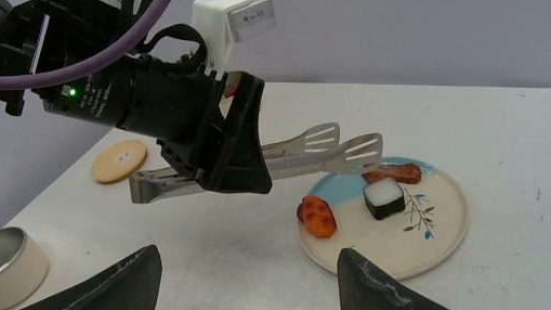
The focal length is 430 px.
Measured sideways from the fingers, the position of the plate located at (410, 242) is 17.2 cm to the right.
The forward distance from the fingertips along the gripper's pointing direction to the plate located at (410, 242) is 20.0 cm.
